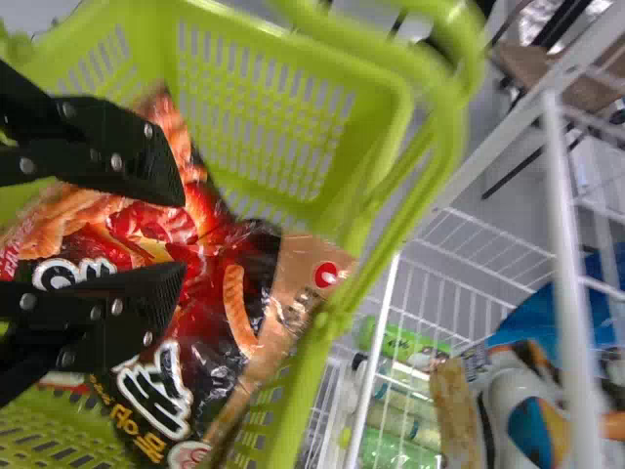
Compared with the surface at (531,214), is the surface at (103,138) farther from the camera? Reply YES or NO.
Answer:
NO
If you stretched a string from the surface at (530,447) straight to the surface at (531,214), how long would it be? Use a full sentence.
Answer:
The distance from the surface at (530,447) to the surface at (531,214) is 167.8 cm.
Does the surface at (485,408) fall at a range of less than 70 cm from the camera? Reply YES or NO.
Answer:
YES
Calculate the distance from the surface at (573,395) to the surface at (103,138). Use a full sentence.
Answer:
The segment joining the surface at (573,395) and the surface at (103,138) has a length of 21.2 cm.
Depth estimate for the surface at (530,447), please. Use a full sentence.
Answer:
The z-distance from the camera to the surface at (530,447) is 32.4 cm.
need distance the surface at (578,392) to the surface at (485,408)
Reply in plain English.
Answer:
Straight-line distance, the surface at (578,392) to the surface at (485,408): 23.0 cm.
